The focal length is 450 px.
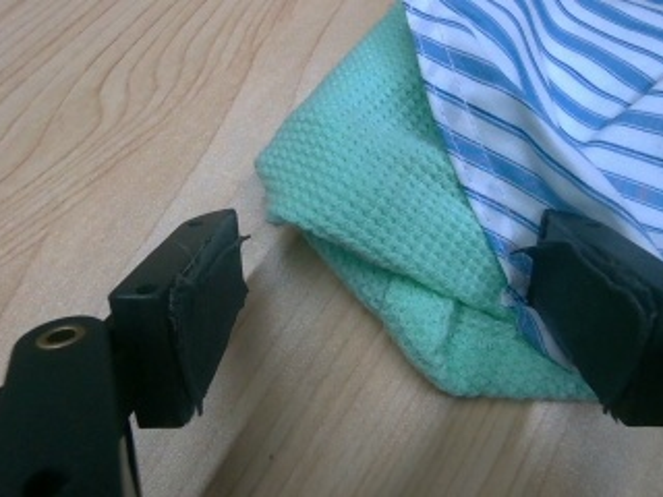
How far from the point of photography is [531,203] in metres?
0.086

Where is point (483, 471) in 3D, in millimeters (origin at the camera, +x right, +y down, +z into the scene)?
(31, 45, 89)

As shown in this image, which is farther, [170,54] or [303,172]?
[170,54]

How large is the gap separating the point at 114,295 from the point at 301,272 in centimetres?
4.8

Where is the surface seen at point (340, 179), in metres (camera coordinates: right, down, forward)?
(0.002, -0.015, 0.097)

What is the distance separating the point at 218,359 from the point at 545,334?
0.062 metres

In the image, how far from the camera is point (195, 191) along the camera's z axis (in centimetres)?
11.8

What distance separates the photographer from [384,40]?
10.8 cm

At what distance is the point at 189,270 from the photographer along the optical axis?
7.2 centimetres

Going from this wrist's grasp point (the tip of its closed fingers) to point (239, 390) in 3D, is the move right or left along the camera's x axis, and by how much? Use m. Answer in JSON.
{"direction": "left", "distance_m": 0.036}

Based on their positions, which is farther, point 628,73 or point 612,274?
point 628,73

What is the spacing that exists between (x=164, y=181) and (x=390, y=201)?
61mm

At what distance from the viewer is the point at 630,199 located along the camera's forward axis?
0.283 ft

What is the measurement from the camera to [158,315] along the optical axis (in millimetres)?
65

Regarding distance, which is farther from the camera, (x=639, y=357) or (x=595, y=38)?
(x=595, y=38)

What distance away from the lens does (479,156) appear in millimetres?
95

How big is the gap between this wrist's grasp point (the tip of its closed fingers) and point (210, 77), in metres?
0.077

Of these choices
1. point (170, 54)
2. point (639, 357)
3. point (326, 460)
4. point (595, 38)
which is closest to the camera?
point (639, 357)

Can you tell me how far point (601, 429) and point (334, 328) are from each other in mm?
61

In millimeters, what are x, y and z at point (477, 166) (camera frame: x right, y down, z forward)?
(32, -18, 95)

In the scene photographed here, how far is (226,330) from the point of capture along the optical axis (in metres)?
0.085

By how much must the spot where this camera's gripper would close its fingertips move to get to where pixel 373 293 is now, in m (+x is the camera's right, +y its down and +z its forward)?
(-0.007, 0.008, -0.011)

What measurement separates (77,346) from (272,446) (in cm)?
4.5

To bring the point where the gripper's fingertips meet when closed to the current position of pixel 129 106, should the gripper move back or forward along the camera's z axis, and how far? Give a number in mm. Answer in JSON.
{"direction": "forward", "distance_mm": 19}

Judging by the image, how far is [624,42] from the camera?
11.2 centimetres

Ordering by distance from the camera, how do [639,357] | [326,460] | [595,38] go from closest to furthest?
[639,357] < [326,460] < [595,38]
